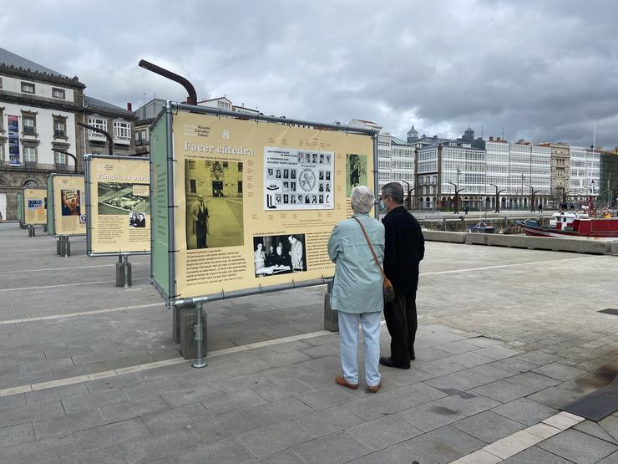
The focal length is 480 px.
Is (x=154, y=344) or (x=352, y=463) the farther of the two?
(x=154, y=344)

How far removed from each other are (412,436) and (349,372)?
1014 millimetres

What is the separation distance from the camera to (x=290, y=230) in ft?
20.5

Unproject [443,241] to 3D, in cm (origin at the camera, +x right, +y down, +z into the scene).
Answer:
(636, 43, 2270)

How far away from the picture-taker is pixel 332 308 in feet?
14.5

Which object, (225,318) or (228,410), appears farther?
(225,318)

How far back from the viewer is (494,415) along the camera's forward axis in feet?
13.1

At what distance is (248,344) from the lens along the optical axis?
605 centimetres

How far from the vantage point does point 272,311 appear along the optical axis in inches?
315

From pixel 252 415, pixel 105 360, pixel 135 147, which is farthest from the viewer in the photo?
pixel 135 147

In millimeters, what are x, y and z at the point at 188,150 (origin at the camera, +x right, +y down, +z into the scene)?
(-1316, -884, 5250)

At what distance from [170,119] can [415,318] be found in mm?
3414

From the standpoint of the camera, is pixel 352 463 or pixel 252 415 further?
pixel 252 415

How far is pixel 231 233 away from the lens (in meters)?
5.65

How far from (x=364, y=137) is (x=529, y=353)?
11.7ft

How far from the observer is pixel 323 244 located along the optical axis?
659 cm

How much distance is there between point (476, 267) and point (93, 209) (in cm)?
1010

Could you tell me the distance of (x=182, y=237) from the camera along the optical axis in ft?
17.2

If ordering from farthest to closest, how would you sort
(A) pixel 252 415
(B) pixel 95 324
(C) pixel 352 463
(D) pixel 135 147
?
(D) pixel 135 147 > (B) pixel 95 324 > (A) pixel 252 415 > (C) pixel 352 463

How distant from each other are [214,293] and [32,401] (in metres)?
2.03

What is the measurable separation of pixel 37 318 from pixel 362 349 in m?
5.17

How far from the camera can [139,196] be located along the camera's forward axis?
11695 mm

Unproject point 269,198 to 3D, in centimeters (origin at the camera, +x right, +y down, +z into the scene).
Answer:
(-49, -42, 600)
